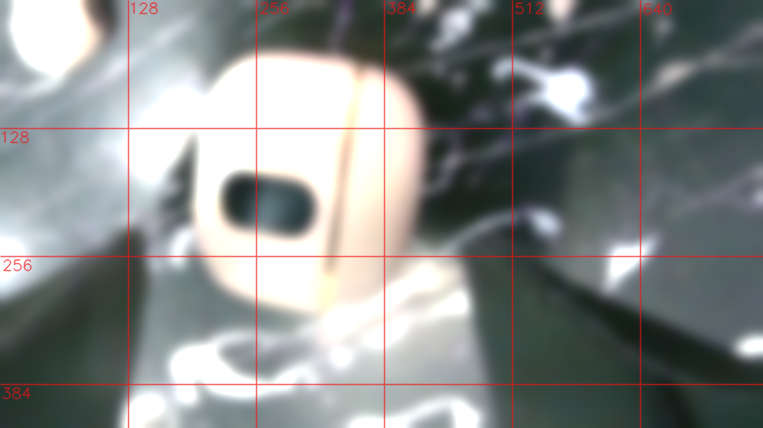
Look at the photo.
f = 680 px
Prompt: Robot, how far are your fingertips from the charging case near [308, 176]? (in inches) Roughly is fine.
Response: About 1 inch

